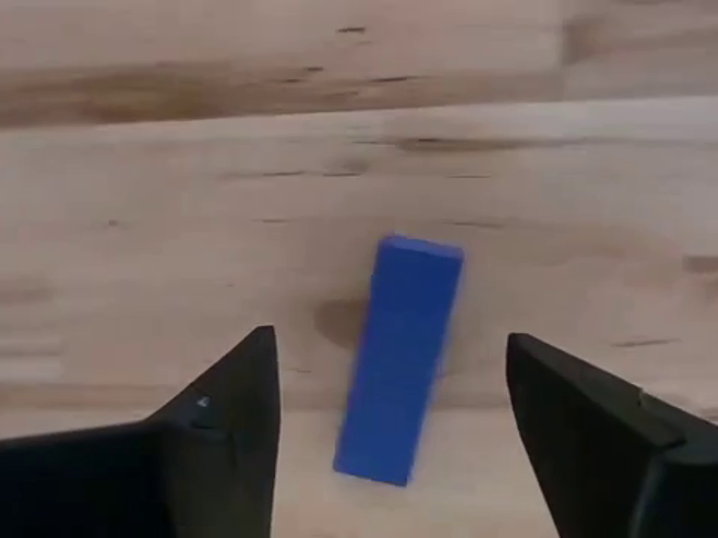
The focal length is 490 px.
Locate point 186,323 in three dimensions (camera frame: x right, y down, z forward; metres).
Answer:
(-0.058, 0.018, 0.165)

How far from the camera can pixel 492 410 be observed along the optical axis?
15.6 centimetres

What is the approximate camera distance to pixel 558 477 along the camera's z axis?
0.08 m

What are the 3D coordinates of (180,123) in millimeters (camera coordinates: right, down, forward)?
(-54, -44, 148)

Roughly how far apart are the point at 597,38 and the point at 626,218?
0.05 meters

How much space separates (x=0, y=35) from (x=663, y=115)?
0.19 meters

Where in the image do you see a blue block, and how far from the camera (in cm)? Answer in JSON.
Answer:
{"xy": [401, 359], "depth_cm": 14.2}

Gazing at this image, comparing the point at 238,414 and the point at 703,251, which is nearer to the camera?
the point at 238,414

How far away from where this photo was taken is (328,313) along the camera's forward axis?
0.16m

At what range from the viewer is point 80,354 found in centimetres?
17.5

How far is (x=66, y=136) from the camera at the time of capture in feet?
0.51

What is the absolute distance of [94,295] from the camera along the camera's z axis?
0.17m

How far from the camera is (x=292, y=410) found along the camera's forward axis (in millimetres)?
167

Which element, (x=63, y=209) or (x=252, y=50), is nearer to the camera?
(x=252, y=50)

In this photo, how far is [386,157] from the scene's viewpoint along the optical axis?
14.1 cm

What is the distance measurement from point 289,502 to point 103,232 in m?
0.11

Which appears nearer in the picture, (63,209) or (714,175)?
(714,175)

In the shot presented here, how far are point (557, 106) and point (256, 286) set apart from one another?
0.341 feet
